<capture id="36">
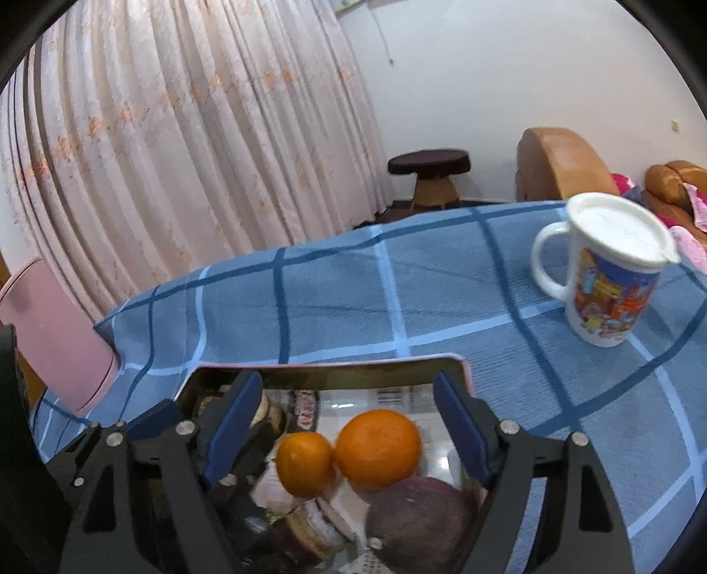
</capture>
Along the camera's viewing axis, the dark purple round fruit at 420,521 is 7.6cm out.
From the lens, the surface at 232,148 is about 105.4cm away.
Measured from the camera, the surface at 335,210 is 181.0cm away.
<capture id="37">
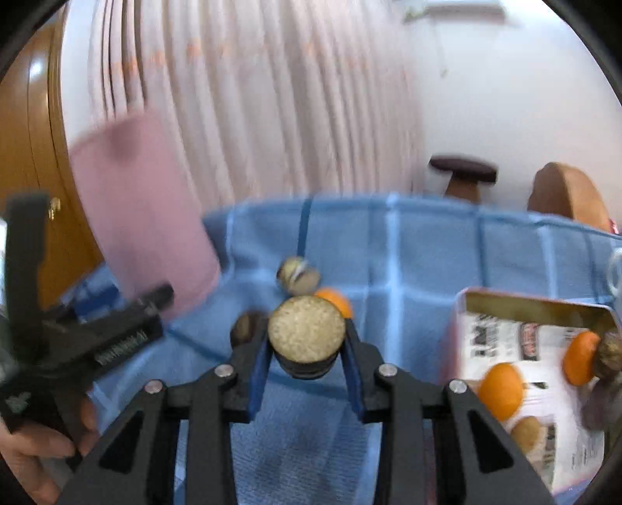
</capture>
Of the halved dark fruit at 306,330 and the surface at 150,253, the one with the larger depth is the surface at 150,253.
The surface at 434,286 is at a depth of 20.8cm.
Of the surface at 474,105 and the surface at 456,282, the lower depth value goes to the surface at 456,282.
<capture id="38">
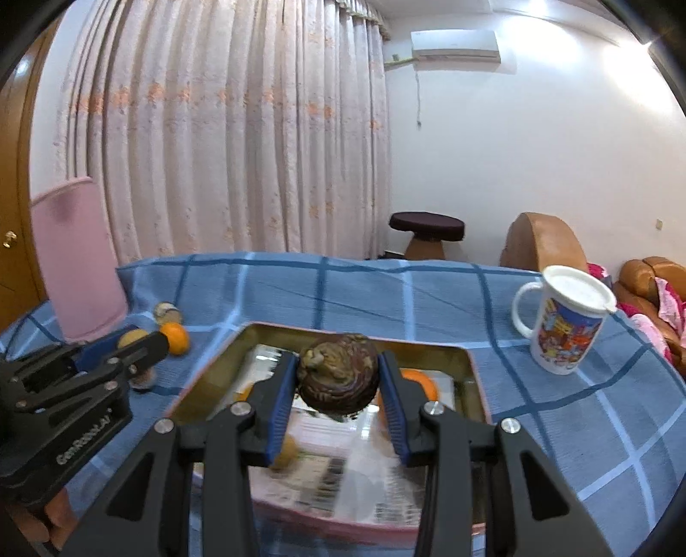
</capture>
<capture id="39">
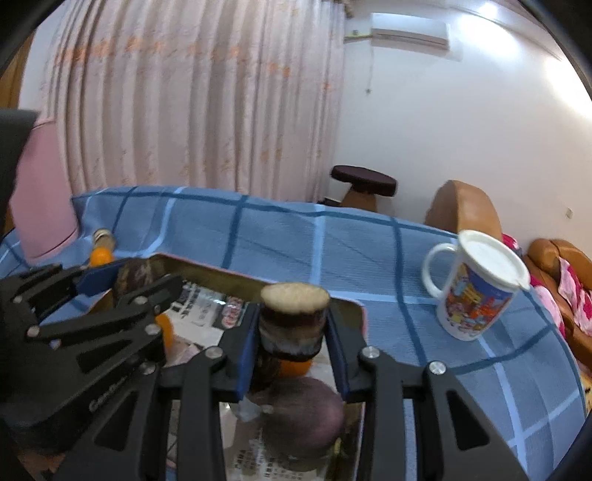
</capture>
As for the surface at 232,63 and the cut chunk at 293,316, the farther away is the surface at 232,63.
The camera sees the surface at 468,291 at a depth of 16.6cm.
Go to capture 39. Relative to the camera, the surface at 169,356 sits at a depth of 14.9cm.
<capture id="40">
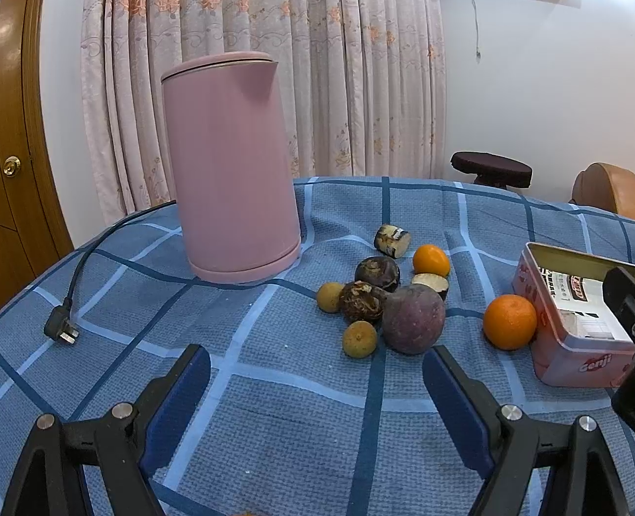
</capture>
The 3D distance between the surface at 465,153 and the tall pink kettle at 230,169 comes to 221.9cm.
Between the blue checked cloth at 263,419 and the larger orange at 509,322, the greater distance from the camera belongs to the larger orange.
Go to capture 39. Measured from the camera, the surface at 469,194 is 91.1cm away.
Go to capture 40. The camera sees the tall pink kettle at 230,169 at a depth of 26.0cm.
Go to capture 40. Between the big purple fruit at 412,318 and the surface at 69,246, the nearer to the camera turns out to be the big purple fruit at 412,318.
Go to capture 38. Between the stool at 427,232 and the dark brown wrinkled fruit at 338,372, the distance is 193.5cm.
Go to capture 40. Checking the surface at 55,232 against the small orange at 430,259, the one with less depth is the small orange at 430,259.
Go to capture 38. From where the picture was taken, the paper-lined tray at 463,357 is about 19.4cm away.
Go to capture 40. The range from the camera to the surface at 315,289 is 28.5cm.
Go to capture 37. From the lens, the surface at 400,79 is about 145.1cm away.
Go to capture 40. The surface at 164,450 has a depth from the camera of 6.2cm.
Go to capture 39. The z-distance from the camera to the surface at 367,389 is 6.3cm.
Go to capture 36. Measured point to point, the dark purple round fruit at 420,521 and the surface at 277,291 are 23.1cm apart.
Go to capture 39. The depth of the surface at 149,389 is 5.3cm.
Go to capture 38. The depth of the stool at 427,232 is 184.4cm.
